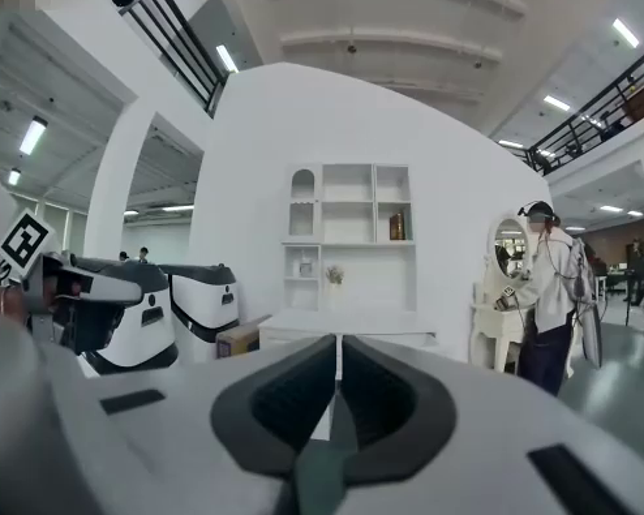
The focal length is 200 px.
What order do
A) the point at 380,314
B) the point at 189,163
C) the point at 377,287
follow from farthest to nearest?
the point at 189,163 > the point at 377,287 > the point at 380,314

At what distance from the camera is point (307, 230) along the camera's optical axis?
4.766 feet

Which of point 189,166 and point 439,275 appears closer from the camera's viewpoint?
point 439,275

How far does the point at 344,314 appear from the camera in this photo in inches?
54.50

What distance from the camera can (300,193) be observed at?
1495mm

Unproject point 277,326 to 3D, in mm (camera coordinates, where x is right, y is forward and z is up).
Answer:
(-254, 1088, -390)

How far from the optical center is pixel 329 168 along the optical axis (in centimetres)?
151.8

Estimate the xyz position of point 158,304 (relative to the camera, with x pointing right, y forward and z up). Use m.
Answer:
(-0.787, 0.809, -0.239)

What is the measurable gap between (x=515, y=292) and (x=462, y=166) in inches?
49.94

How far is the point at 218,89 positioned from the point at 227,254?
2.36 metres

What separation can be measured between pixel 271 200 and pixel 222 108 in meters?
1.54

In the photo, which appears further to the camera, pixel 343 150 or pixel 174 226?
pixel 174 226

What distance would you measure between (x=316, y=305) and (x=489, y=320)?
1410 millimetres

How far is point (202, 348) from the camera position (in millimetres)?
1125

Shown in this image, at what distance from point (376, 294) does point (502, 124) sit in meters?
5.95

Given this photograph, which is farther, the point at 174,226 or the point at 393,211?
the point at 174,226

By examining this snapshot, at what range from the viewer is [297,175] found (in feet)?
4.88

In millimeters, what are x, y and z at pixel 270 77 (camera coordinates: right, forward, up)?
(-694, 1869, 2219)

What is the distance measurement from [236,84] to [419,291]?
3180 millimetres

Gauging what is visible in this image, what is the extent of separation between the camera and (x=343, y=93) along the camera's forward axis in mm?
1721

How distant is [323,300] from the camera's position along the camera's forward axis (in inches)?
58.81

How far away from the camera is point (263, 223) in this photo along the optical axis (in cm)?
173.4

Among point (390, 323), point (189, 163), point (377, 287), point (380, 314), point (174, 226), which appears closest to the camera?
point (390, 323)
